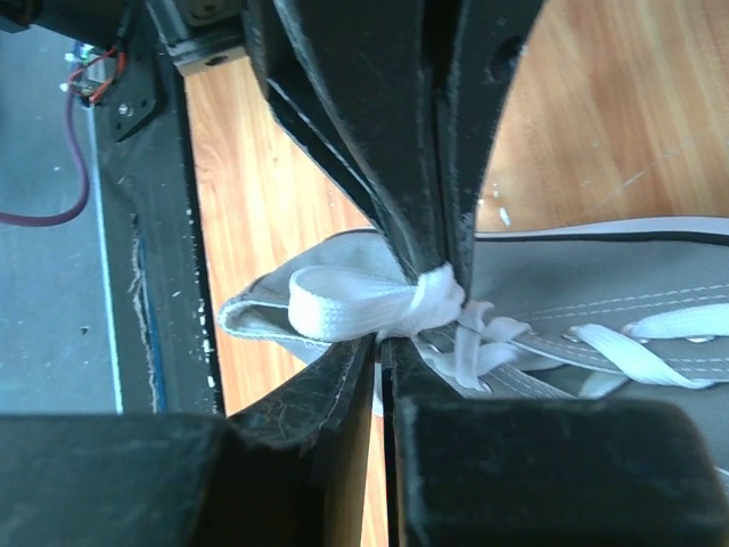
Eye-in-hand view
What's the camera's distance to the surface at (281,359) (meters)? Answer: 0.290
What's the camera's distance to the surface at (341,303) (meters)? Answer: 0.114
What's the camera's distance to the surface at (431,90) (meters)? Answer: 0.091
